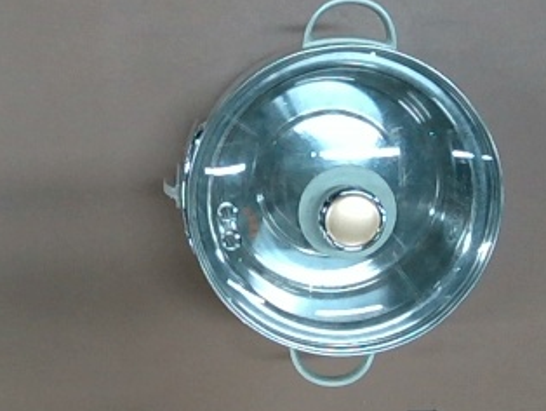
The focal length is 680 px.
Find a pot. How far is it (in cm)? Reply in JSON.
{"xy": [336, 190], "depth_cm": 46.8}
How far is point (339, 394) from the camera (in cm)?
67.0
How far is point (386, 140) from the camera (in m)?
0.59
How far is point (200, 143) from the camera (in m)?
0.52
